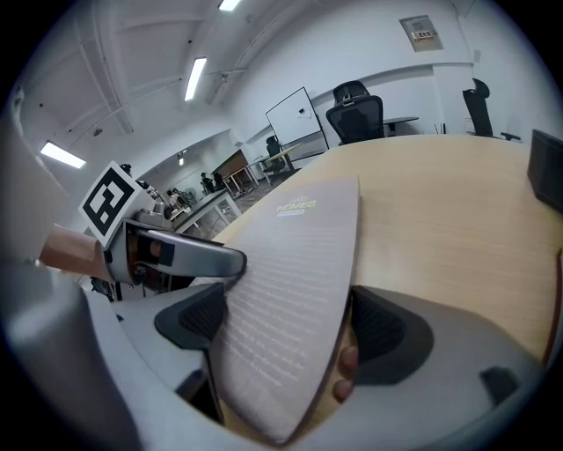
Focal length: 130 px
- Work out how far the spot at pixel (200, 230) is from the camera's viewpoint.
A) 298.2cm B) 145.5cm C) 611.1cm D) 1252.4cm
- A
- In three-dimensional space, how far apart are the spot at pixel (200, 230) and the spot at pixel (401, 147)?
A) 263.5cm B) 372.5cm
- B
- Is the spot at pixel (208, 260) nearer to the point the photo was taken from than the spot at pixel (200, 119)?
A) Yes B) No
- A
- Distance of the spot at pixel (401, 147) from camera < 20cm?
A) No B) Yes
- A
